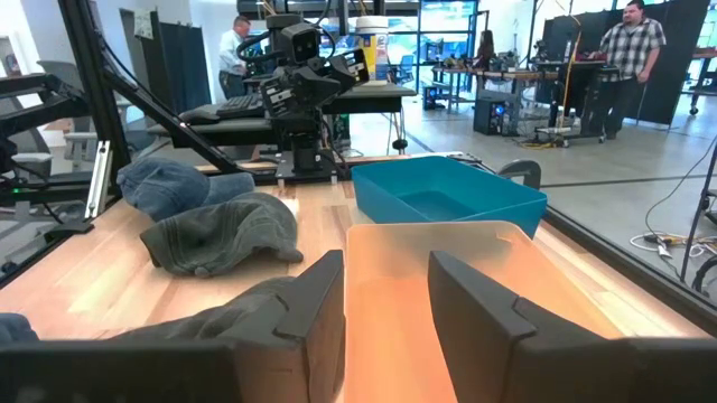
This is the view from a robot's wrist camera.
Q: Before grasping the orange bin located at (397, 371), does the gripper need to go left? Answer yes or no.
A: no
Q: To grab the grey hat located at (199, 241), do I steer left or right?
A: left
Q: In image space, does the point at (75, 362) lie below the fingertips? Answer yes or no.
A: yes
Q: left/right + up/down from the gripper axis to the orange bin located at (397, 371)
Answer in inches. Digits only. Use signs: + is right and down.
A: (0.9, 6.9)
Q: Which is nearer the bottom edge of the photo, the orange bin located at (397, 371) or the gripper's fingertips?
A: the orange bin located at (397, 371)
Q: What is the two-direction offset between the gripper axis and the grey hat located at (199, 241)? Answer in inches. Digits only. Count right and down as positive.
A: (-8.4, 6.0)
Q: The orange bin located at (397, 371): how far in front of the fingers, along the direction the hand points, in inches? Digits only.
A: 5.2
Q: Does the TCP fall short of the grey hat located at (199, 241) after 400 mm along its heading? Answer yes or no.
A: no
